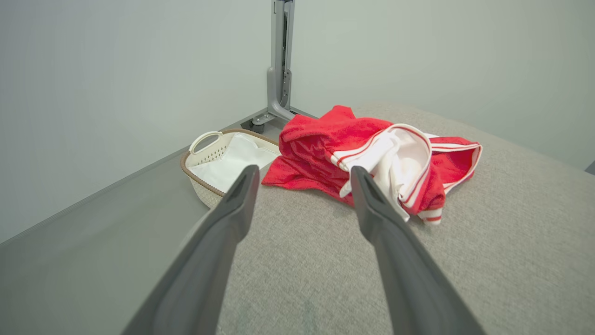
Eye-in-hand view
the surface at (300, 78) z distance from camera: 89.8 cm.
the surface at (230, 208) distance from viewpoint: 7.9 cm.
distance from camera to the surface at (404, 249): 6.8 cm.
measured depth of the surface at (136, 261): 48.6 cm.
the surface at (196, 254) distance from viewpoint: 6.3 cm.
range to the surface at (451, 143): 28.0 cm.
